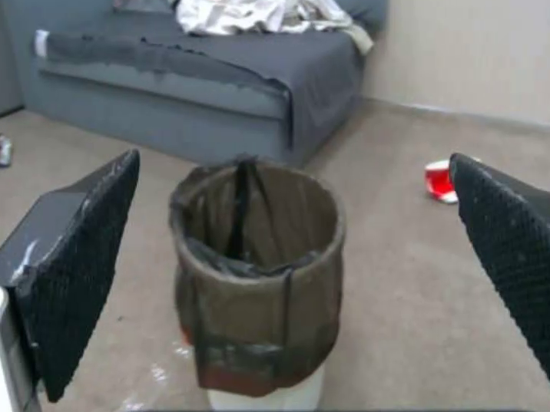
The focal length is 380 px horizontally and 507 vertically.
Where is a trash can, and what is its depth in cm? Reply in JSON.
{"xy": [260, 284], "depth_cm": 42.7}
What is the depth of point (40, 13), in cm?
162.3
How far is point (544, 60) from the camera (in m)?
1.301
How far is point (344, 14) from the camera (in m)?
1.370
